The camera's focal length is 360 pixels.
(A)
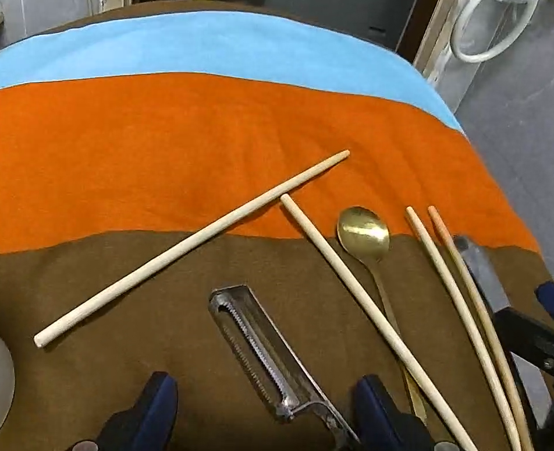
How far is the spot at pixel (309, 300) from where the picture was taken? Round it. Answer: 14 centimeters.
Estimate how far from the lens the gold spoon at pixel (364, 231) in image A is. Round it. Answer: 16 centimeters.
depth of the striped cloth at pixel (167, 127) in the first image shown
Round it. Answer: 20 centimeters.
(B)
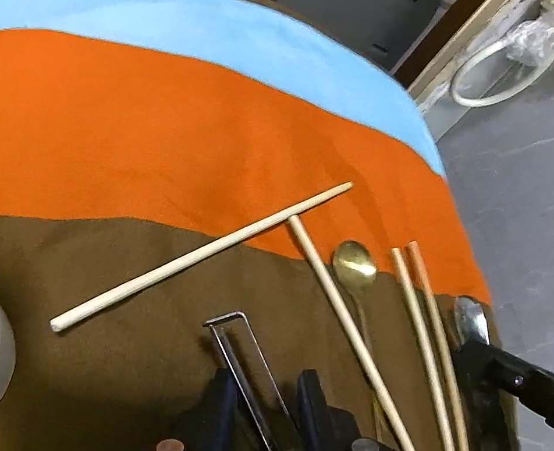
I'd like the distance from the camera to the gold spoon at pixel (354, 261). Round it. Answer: 18 centimeters.
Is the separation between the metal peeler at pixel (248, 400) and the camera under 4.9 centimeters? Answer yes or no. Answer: No.
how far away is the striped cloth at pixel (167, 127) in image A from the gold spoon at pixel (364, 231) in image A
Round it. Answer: 13 centimeters.
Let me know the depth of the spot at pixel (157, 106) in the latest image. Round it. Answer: 19 centimeters.
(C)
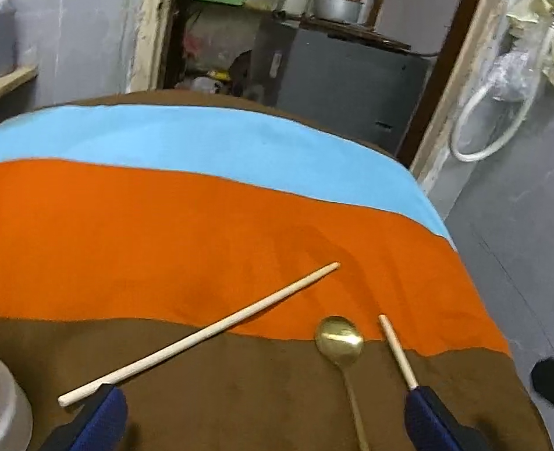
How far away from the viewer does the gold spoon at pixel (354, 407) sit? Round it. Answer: 16 centimeters.
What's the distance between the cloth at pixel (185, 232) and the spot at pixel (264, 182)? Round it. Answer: 10 centimeters.
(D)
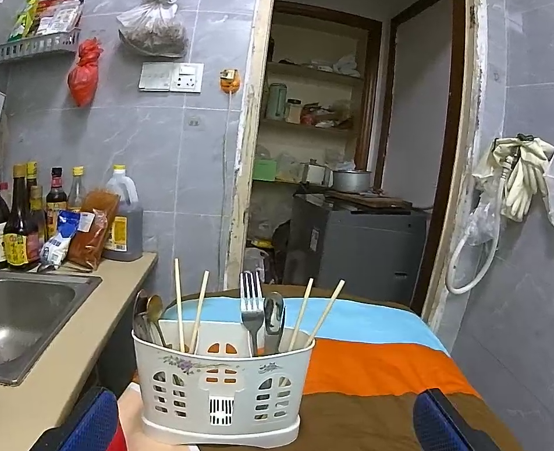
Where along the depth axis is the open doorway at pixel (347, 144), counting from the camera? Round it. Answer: 238 centimeters.
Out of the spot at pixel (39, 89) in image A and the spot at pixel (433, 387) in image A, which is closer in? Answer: The spot at pixel (433, 387) in image A.
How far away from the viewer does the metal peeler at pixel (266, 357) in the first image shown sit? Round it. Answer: 12 centimeters.
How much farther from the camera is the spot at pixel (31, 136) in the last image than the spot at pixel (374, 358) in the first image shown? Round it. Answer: 74 centimeters.
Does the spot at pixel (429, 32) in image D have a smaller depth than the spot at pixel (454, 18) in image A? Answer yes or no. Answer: No.
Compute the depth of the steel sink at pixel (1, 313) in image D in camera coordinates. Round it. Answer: 67 centimeters.
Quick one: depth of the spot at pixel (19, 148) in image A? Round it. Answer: 17 centimeters.
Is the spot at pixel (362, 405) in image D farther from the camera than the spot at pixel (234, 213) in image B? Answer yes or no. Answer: Yes.
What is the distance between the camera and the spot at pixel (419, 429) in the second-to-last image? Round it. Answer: 9 centimeters.
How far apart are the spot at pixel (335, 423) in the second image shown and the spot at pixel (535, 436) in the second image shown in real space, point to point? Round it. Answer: 72 centimeters.
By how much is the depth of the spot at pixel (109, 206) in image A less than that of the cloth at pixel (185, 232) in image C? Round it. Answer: 8 centimeters.
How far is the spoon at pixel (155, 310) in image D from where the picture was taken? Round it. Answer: 36 centimeters.
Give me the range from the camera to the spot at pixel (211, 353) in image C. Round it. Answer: 17 centimeters.
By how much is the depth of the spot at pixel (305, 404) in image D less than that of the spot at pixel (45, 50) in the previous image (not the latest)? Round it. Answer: 13 centimeters.
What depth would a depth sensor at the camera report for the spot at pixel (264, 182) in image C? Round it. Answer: 31 centimeters.
